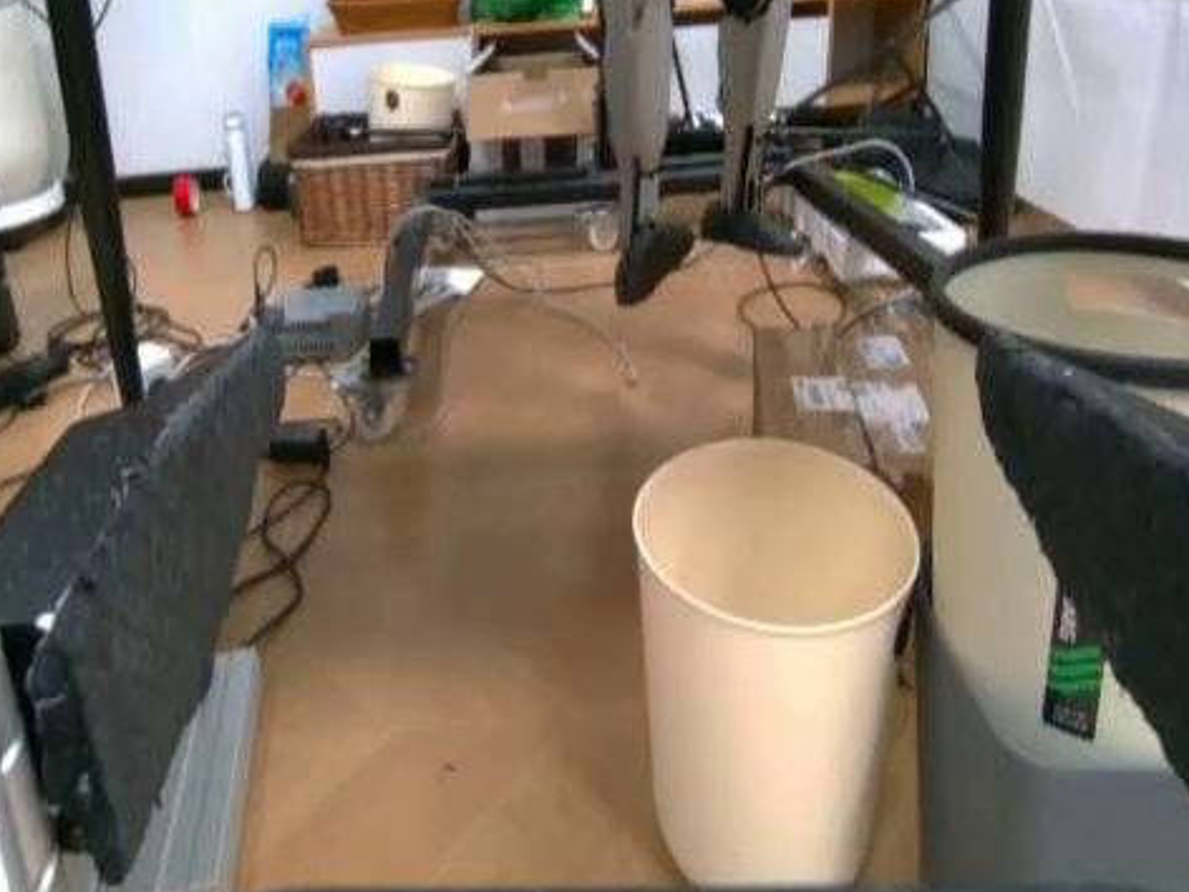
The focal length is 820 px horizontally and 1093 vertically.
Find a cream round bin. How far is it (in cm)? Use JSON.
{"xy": [777, 651], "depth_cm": 56.8}
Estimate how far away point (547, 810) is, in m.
0.786
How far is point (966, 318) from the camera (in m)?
0.497
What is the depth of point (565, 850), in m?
0.749
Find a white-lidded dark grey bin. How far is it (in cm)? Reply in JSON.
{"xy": [1006, 563], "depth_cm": 49.4}
